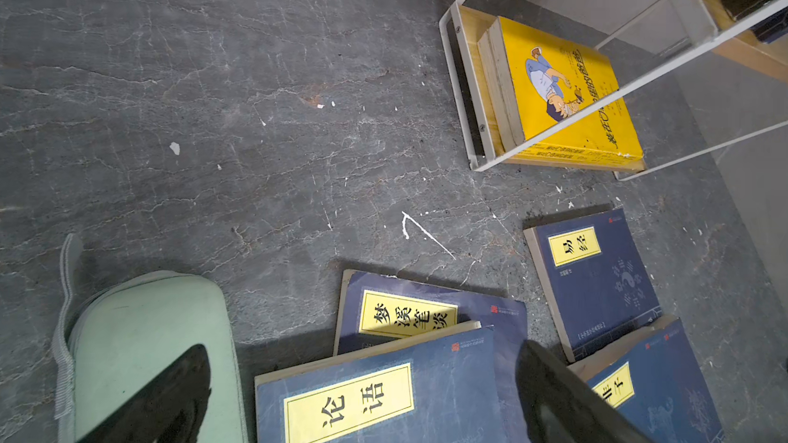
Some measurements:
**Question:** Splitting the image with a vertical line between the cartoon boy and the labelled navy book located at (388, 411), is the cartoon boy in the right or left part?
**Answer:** Right.

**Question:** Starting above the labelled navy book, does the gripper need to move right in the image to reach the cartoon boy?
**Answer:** Yes.

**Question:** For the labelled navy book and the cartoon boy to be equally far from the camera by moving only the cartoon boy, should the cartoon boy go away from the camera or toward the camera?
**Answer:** Toward the camera.

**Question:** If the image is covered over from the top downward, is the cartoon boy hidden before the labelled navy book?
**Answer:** Yes.

